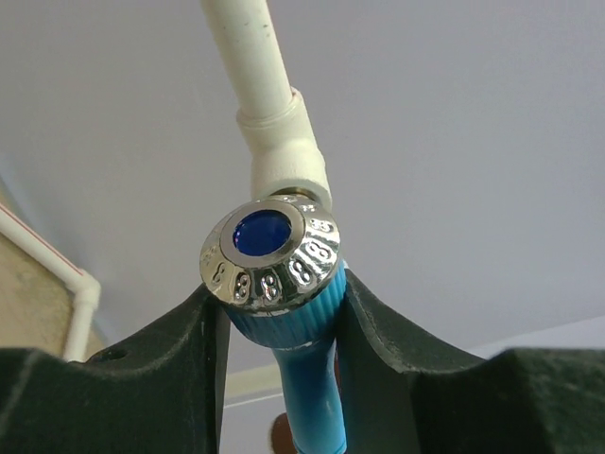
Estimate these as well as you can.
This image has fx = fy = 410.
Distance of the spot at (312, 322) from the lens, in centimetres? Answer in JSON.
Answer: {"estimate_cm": 10}
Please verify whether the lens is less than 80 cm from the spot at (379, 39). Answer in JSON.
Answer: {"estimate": true}
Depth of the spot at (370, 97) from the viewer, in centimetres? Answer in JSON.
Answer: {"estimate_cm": 50}
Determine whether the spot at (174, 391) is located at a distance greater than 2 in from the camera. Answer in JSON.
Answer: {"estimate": true}
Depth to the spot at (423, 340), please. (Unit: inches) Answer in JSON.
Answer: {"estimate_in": 3}
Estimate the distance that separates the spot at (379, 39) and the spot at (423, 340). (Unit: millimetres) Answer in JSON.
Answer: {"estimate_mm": 454}
